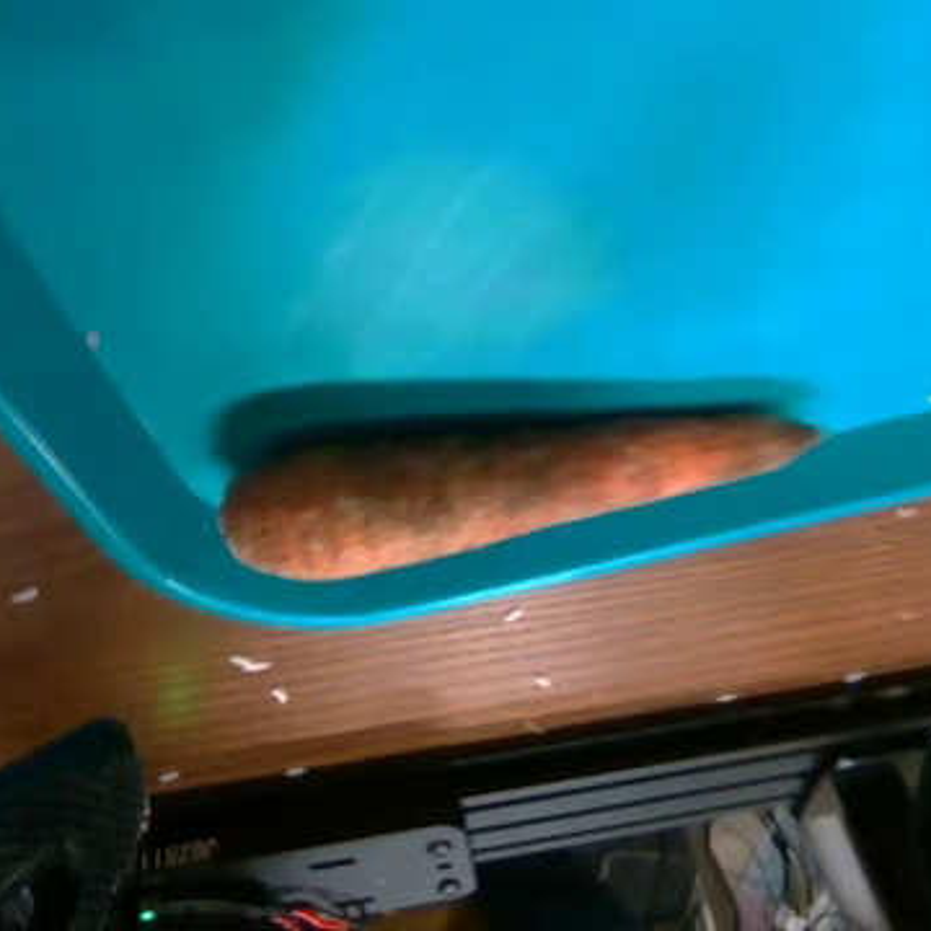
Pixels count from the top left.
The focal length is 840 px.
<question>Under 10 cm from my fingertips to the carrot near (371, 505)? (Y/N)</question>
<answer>Y</answer>
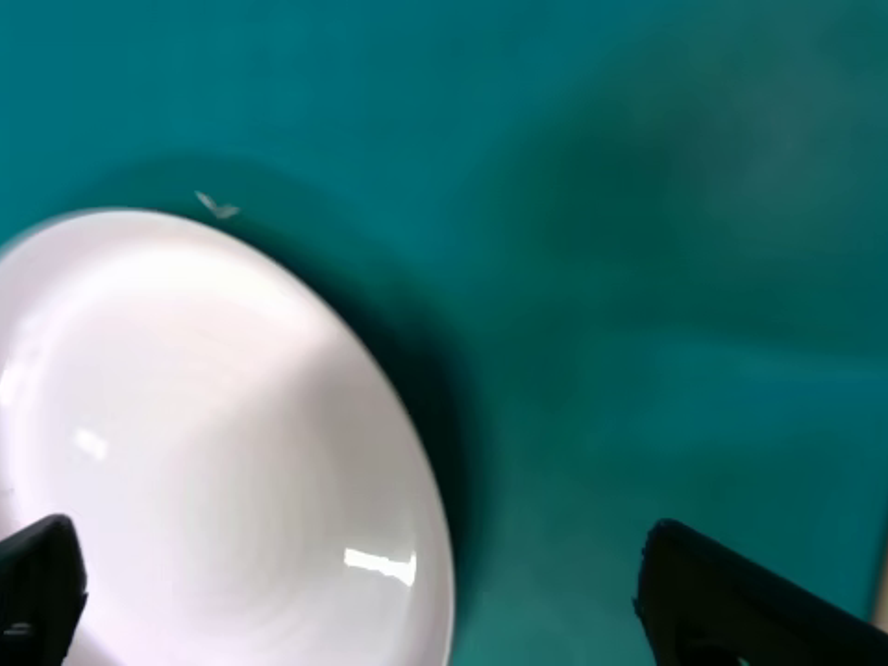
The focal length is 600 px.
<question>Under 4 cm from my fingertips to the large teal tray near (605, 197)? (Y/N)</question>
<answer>N</answer>
